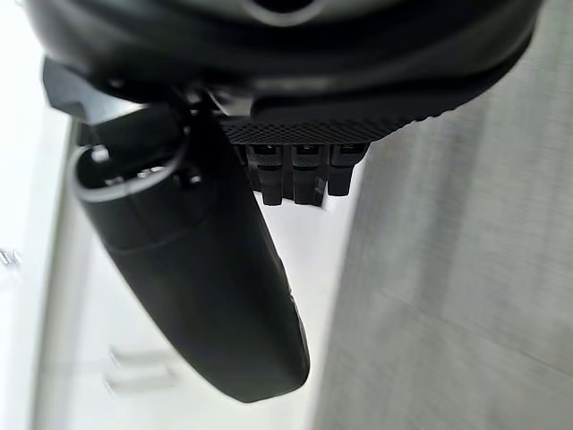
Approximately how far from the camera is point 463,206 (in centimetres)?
62.0

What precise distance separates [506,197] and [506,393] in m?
0.382

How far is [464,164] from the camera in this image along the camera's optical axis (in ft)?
2.079

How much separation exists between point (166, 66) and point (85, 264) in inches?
22.16

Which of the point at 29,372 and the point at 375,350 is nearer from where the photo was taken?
the point at 29,372

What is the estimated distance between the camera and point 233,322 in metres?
0.062

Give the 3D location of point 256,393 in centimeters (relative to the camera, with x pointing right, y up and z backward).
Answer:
(-1.0, -5.1, -7.8)

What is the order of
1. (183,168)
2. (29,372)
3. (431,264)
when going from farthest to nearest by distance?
(431,264) > (29,372) > (183,168)

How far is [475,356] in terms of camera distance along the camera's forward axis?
55.7 centimetres

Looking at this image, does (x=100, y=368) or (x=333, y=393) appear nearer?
(x=100, y=368)

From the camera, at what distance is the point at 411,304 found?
689 mm

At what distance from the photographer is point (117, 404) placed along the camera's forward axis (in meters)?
0.516

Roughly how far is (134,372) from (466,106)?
939mm

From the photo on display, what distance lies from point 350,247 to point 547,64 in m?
0.600

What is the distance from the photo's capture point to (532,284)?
0.499 meters

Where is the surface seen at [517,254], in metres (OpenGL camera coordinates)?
(0.444, -0.072, -0.525)

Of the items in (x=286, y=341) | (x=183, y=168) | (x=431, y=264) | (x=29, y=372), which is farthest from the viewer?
(x=431, y=264)

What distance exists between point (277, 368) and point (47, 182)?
20.76 inches

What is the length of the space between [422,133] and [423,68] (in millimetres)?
795

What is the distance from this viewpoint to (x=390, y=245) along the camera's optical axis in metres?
0.761

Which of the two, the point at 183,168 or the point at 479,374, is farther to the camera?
the point at 479,374

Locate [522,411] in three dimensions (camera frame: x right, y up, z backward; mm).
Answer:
(426, -355, -481)

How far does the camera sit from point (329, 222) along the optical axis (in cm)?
77.7
